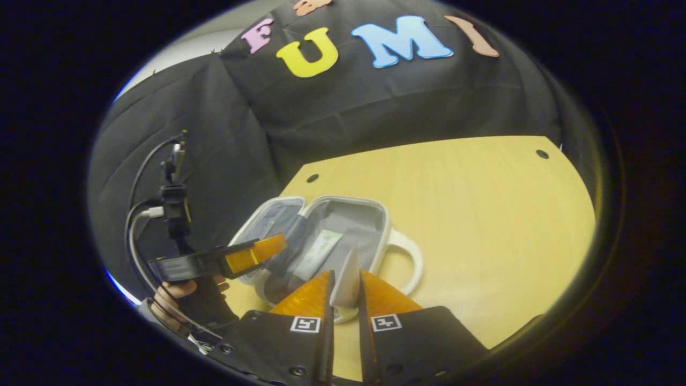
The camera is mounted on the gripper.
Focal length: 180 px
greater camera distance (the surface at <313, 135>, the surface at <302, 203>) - the surface at <313, 135>
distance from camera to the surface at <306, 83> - 25.0 inches
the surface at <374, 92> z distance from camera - 22.5 inches
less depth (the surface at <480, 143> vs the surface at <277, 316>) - the surface at <277, 316>
